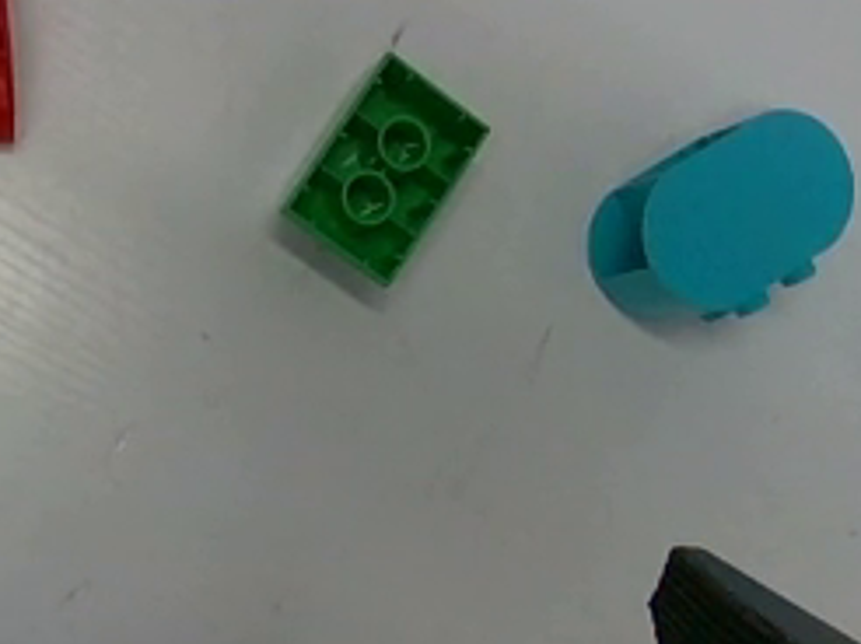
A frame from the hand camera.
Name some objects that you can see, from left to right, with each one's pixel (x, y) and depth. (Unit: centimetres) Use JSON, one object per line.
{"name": "green toy block", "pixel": [376, 187], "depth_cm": 32.7}
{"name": "blue toy block", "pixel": [750, 208], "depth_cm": 33.4}

